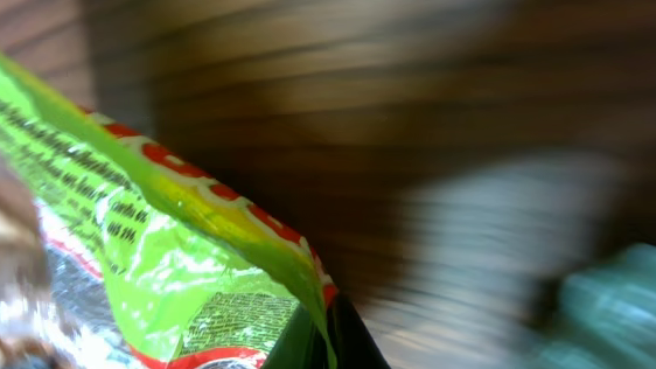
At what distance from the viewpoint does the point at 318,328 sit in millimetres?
75

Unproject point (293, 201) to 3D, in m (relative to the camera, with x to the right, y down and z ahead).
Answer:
(-0.011, 0.005, 0.117)

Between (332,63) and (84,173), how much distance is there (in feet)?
0.252

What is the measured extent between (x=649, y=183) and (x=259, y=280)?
0.298ft

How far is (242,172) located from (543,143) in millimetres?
82

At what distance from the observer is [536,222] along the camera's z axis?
87 millimetres

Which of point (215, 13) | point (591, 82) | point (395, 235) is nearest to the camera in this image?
point (591, 82)

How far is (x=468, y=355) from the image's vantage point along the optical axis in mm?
129

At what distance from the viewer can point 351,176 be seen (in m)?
0.101

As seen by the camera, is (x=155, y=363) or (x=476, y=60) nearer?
(x=476, y=60)

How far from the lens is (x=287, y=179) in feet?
0.368

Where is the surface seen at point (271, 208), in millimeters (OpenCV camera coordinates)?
(-18, 8, 123)

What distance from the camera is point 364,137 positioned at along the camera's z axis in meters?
0.092

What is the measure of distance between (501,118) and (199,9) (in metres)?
0.072

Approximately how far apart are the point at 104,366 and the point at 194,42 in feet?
0.710

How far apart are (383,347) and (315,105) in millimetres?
103

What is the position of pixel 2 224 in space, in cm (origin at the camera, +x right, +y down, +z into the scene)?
(-19.4, 2.4, 22.2)

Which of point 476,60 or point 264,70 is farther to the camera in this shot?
point 264,70

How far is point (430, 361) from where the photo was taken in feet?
0.463

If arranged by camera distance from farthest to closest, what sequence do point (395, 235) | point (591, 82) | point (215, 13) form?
point (395, 235) > point (215, 13) > point (591, 82)

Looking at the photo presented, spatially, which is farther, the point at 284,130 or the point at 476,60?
the point at 284,130

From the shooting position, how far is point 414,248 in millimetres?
108

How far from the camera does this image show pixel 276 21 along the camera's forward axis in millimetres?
82
